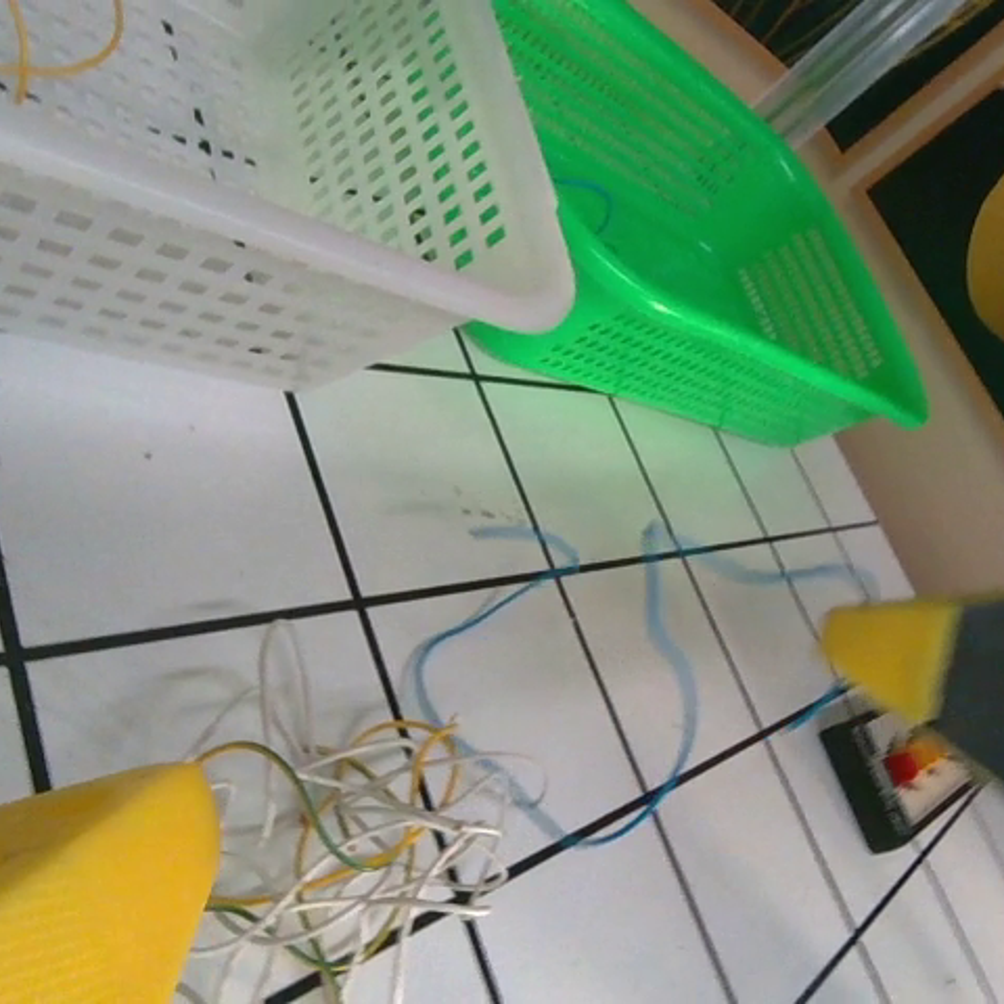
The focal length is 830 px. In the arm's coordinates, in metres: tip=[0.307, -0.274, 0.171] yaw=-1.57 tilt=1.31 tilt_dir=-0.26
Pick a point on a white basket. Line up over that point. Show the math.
White basket: pixel (373, 178)
Where the gripper would land: below the image
Offset right in the image ≈ -0.029 m
Offset up in the image ≈ 0.270 m
Image right, in the arm's axes = (cos(yaw), sin(yaw)) = (cos(-1.57), sin(-1.57)) = (0.001, -1.000)
Image up, in the arm's axes = (-sin(yaw), cos(yaw)) = (1.000, 0.001)
Move = offset right × image right + offset up × image up = -0.029 × (0.001, -1.000) + 0.270 × (1.000, 0.001) = (0.270, 0.029) m
New position = tip + move = (0.307, -0.274) + (0.270, 0.029) = (0.577, -0.245) m
Distance to move = √(0.270² + 0.029²) = 0.272 m
Lined up before moving (within 0.02 m)? 0.272 ≥ 0.02, so no
